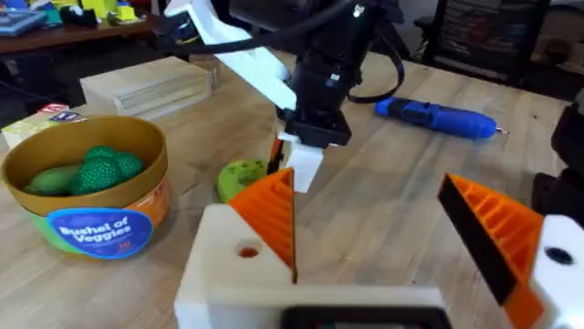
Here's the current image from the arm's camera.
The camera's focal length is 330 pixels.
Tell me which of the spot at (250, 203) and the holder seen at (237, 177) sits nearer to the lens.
The spot at (250, 203).

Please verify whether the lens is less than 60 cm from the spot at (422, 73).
No.

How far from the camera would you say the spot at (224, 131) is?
55.2 cm.

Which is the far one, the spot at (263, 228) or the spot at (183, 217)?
The spot at (183, 217).

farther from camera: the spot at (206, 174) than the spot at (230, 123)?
No.

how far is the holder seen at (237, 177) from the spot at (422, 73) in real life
65.1 cm.

